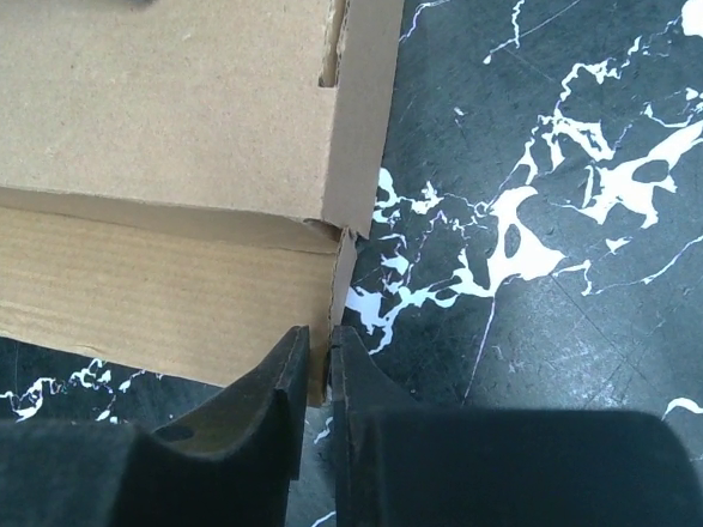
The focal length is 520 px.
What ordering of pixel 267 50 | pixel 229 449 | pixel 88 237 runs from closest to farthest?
pixel 229 449 < pixel 267 50 < pixel 88 237

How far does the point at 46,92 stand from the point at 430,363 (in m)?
0.13

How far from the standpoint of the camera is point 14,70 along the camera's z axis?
0.448 feet

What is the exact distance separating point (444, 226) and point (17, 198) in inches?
5.13

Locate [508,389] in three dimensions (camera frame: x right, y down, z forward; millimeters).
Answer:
(47, 38, 155)

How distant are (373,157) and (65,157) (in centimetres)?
8.2

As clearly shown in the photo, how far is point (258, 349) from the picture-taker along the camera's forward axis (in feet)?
0.52

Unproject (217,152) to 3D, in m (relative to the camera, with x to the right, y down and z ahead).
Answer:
(-0.031, -0.026, 0.121)

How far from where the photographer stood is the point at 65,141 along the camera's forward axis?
0.432 ft

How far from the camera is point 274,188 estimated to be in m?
0.12

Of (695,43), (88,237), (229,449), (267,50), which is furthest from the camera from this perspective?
(88,237)

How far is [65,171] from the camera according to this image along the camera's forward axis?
13.1 cm

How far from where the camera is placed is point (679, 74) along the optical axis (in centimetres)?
14.9

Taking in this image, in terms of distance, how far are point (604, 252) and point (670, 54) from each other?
5.9 centimetres

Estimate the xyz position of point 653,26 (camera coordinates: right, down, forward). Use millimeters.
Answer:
(87, -68, 151)

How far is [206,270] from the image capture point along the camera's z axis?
0.17 meters

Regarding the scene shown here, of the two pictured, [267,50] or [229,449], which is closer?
[229,449]

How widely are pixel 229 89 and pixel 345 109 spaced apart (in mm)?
27

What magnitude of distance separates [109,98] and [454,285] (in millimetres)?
108

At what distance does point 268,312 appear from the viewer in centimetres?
16.0

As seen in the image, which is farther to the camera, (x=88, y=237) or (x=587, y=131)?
(x=88, y=237)

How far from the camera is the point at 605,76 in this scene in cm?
15.3

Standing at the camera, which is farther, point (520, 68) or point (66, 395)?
point (66, 395)
